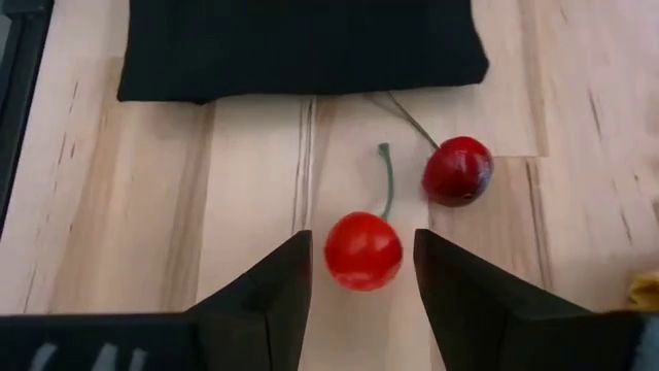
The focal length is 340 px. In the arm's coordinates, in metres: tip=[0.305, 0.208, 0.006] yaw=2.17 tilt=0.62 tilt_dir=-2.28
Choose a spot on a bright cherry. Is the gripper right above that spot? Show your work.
Bright cherry: pixel (362, 250)
Going straight down, the gripper lands at: (368, 243)
Gap right in the image: about -0.001 m
Gap up in the image: about -0.003 m
Image right, in the arm's axes = (cos(yaw), sin(yaw)) = (cos(2.17), sin(2.17)) = (-0.564, 0.826)
Image up, in the arm's axes = (-sin(yaw), cos(yaw)) = (-0.826, -0.564)
Move = gap right * image right + gap up * image up = -0.001 * (-0.564, 0.826) + (-0.003) * (-0.826, -0.564) = (0.003, 0.001) m
Goal = tip + move = (0.305, 0.208) + (0.003, 0.001) = (0.308, 0.209) m
Distance to move = sqrt(0.003^2 + 0.001^2) = 0.003 m
Lined up (within 0.02 m)? 0.003 < 0.02, so yes
